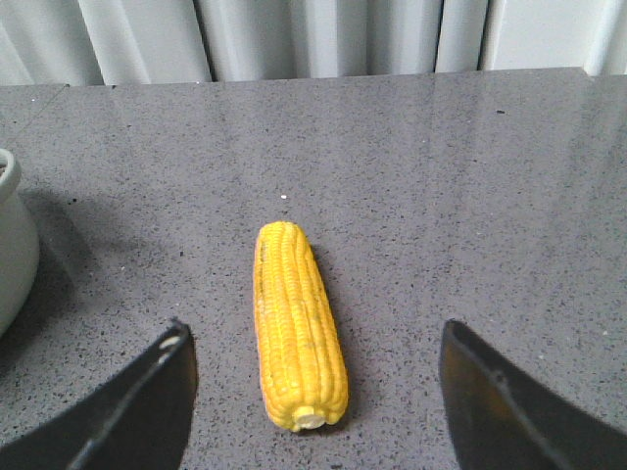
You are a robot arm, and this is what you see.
How much distance separates the camera from the corn? Give it in mm. Roughly is fine.
268 mm
check: width of the corn < 120 mm? (Y/N)
Y
